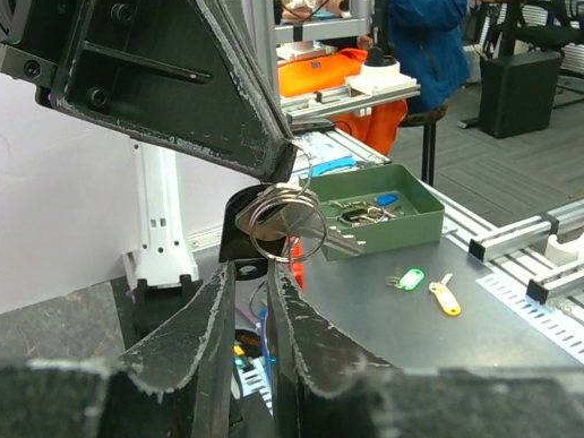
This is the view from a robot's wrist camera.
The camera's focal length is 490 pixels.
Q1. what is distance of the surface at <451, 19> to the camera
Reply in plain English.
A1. Roughly 1.40 m.

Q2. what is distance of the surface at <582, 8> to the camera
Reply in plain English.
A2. Roughly 3.51 m.

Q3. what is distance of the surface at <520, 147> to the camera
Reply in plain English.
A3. Roughly 2.99 m.

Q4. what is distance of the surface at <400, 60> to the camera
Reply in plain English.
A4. Roughly 1.47 m.

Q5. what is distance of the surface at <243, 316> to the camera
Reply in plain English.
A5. Roughly 0.69 m.

